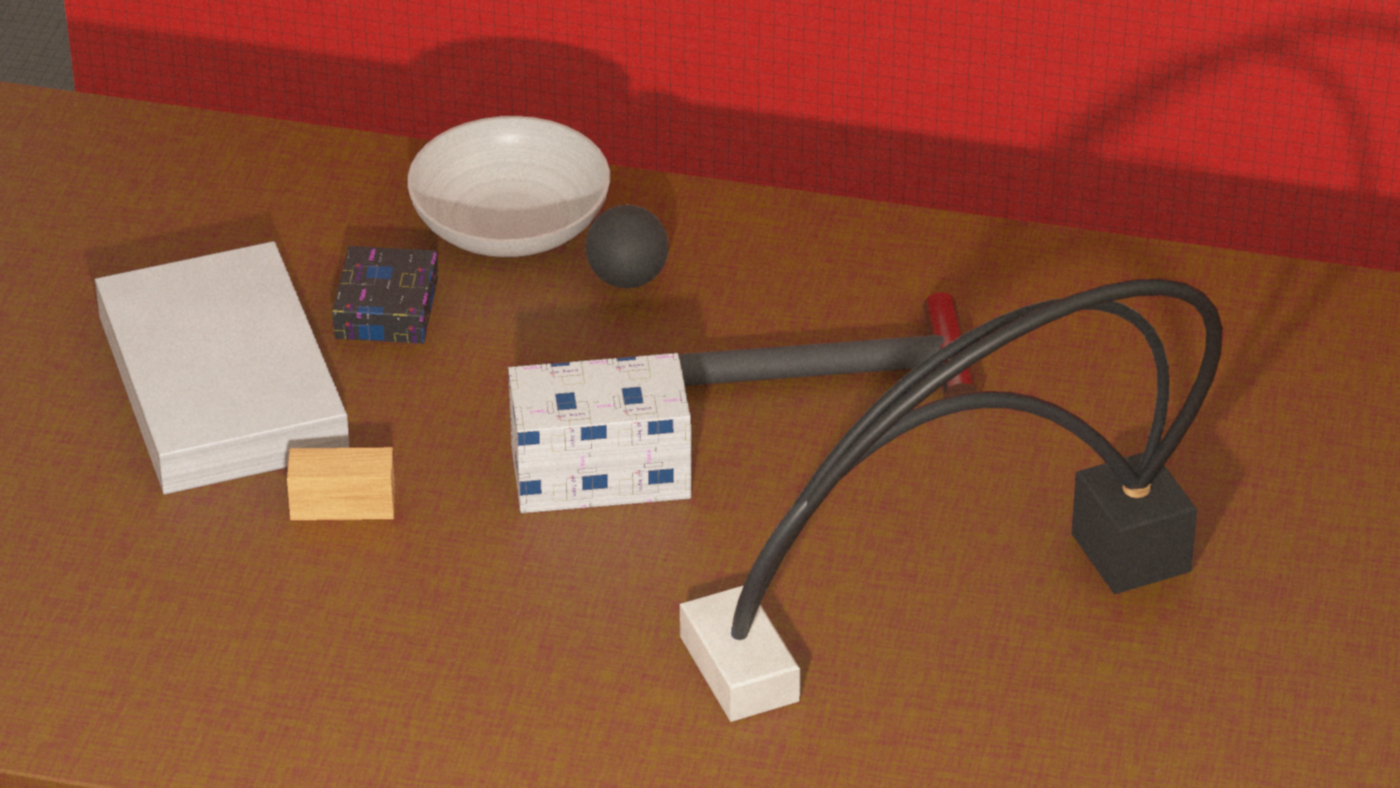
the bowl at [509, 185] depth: 3.63 metres.
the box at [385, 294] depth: 3.48 metres.
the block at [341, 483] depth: 3.30 metres.
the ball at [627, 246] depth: 3.49 metres.
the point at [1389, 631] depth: 3.24 metres.
